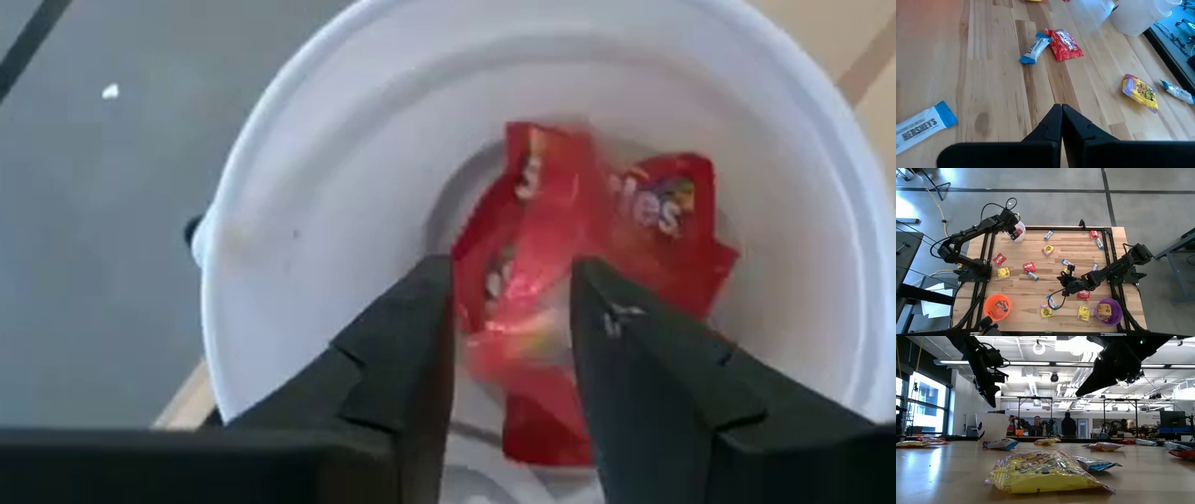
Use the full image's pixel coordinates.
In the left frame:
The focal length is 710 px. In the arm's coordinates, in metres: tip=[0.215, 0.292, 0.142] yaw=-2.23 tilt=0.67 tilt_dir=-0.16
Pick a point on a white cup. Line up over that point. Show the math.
White cup: at (298, 146)
Where the gripper would land: (639, 315)
Error right in the image ≈ -0.067 m
Error up in the image ≈ 0.039 m
Image right, in the arm's axes = (cos(yaw), sin(yaw)) = (cos(-2.23), sin(-2.23)) = (-0.612, -0.790)
Image up, in the arm's axes = (-sin(yaw), cos(yaw)) = (0.790, -0.612)
Move = error right × image right + error up × image up = -0.067 × (-0.612, -0.790) + 0.039 × (0.790, -0.612) = (0.072, 0.029) m
Target = tip + move = (0.215, 0.292) + (0.072, 0.029) = (0.287, 0.321) m
Length of the move = √(0.072² + 0.029²) = 0.078 m
Lined up before the move (within 0.02 m)? 0.078 ≥ 0.02, so no
